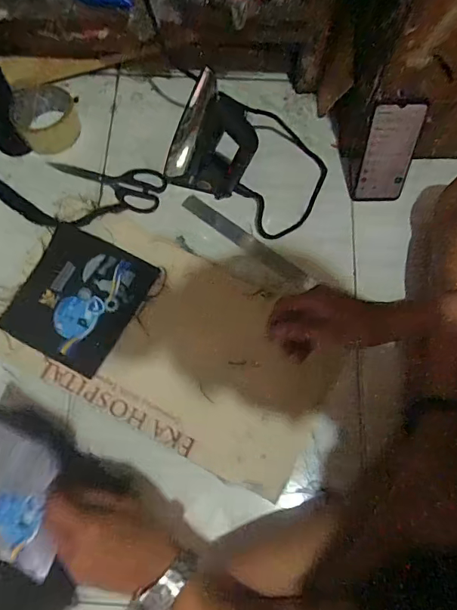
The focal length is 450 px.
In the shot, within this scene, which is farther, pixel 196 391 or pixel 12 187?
pixel 12 187

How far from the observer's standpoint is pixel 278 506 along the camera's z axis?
56.7 cm

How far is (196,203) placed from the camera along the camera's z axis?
26.90 inches

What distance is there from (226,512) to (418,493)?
0.225 m

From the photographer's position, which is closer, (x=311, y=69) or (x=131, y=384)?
(x=131, y=384)

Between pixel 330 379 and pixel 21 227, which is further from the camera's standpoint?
pixel 21 227

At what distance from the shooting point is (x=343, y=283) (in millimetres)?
634

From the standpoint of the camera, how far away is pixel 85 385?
0.590 m

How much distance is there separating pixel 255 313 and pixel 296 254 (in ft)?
0.366

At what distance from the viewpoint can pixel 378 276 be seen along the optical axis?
637 mm

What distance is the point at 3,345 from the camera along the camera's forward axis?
0.603 meters

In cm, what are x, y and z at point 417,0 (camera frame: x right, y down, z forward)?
(18.6, -30.0, 44.5)

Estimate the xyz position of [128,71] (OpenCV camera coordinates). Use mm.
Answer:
(-163, -380, 733)

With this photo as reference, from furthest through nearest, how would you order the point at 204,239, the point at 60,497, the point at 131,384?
1. the point at 204,239
2. the point at 131,384
3. the point at 60,497

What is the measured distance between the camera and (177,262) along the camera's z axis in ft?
2.084

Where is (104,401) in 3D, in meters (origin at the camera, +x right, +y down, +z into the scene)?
(-0.159, 0.124, 0.582)

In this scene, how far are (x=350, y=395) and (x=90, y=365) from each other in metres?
0.338

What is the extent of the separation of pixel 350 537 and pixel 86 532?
274 millimetres

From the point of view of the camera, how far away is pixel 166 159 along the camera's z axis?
660 mm

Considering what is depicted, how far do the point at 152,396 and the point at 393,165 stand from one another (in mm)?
456

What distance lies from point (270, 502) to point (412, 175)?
1.686 ft

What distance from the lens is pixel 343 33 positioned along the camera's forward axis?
2.039 feet

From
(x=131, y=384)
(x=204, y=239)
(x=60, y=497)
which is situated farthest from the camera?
(x=204, y=239)
